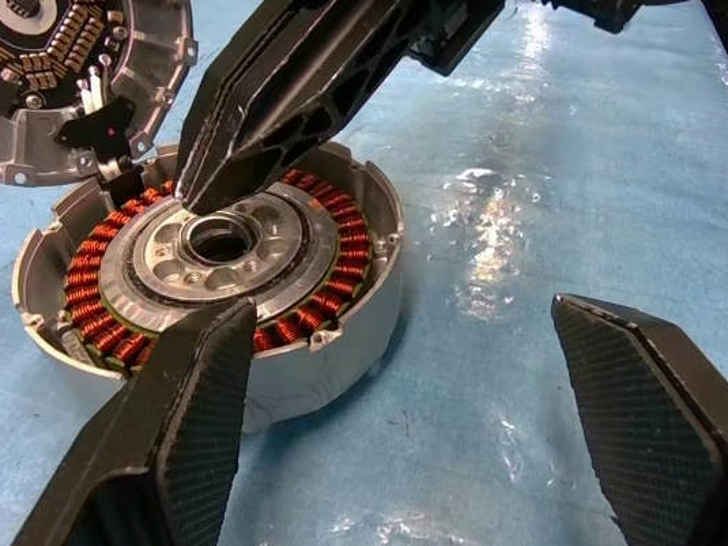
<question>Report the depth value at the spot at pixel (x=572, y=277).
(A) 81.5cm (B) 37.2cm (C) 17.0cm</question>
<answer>C</answer>
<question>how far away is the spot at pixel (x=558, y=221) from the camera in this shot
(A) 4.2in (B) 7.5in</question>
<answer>B</answer>
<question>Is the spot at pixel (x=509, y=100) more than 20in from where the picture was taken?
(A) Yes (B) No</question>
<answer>B</answer>
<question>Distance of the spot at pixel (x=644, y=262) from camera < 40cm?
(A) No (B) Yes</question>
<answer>B</answer>
